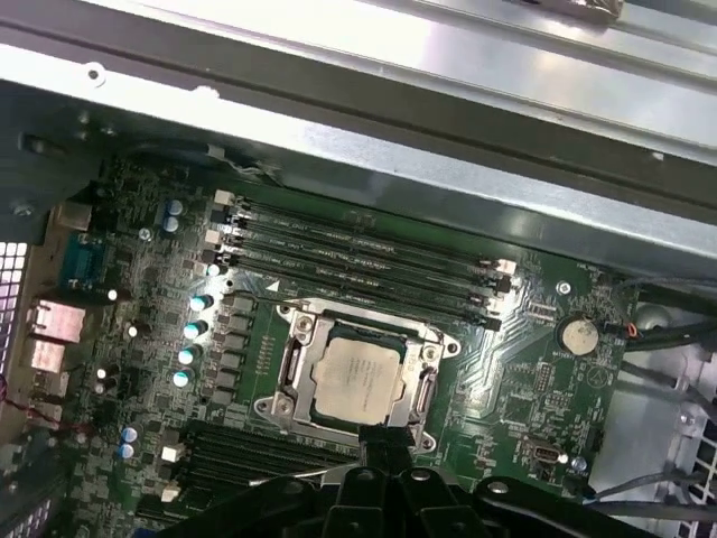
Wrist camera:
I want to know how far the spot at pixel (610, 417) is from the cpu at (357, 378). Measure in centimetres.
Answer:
16.1
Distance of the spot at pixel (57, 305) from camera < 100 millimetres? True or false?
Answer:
False
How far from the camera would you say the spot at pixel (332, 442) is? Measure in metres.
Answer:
0.250
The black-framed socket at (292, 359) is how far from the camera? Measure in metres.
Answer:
0.245
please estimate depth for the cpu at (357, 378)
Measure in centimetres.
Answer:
24.1
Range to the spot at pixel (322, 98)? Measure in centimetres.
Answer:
9.2
